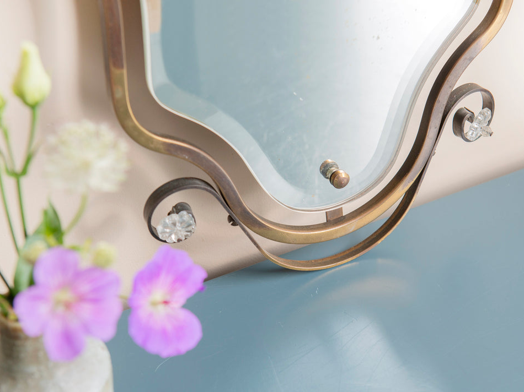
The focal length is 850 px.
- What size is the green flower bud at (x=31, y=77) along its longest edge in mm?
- Maybe 24 mm.
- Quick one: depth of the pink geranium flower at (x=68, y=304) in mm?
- Its depth is about 304 mm.
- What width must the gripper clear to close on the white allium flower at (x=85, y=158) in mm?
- About 32 mm, judging by the image.
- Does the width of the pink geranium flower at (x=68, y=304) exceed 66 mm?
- no
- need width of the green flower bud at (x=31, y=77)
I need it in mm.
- Just about 13 mm.
